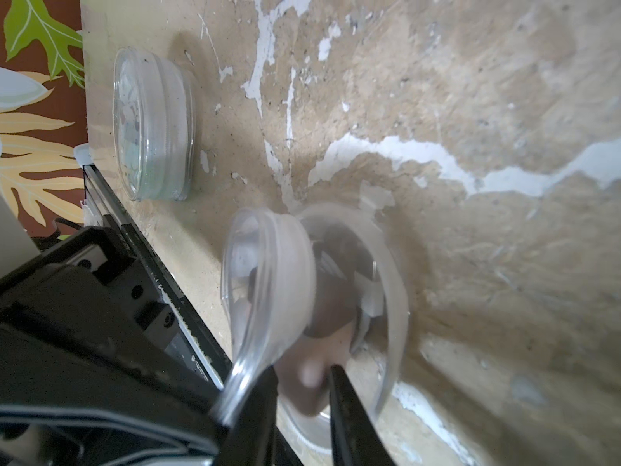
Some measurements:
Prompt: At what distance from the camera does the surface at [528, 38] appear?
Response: The depth is 2.8 inches.

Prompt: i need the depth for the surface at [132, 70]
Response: The depth is 6.6 inches.

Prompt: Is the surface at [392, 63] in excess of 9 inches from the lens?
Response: no

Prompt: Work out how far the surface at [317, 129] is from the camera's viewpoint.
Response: Somewhere near 4.7 inches.

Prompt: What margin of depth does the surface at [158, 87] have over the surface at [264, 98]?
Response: It's 1.1 inches farther away.

